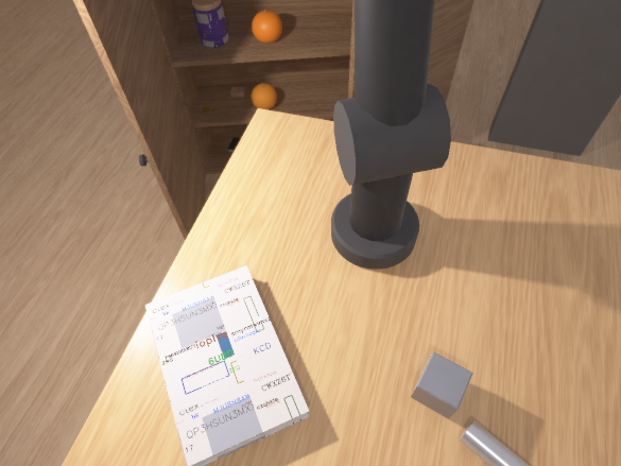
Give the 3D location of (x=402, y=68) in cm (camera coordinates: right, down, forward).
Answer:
(8.2, -14.8, 40.9)

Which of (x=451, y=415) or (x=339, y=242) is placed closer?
(x=451, y=415)

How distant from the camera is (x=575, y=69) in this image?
1.325 m

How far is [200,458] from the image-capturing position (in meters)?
0.458

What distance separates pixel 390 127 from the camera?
1.462 ft

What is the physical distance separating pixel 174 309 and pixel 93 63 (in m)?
1.842

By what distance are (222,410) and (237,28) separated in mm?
1125

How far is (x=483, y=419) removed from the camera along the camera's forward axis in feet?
1.642

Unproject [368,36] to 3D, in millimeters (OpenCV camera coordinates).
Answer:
(51, -173, 399)

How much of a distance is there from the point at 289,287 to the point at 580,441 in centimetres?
36.7

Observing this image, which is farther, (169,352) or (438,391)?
(169,352)

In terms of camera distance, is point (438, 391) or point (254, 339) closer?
point (438, 391)

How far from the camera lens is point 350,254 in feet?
1.965

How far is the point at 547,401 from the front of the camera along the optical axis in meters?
0.511

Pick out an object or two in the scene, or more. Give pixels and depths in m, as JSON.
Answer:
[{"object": "book", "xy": [223, 367], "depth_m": 0.512}, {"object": "block", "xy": [442, 385], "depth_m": 0.478}]

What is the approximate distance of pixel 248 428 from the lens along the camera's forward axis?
18.66 inches

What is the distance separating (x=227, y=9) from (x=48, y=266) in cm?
95.4

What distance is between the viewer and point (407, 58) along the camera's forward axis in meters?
0.404
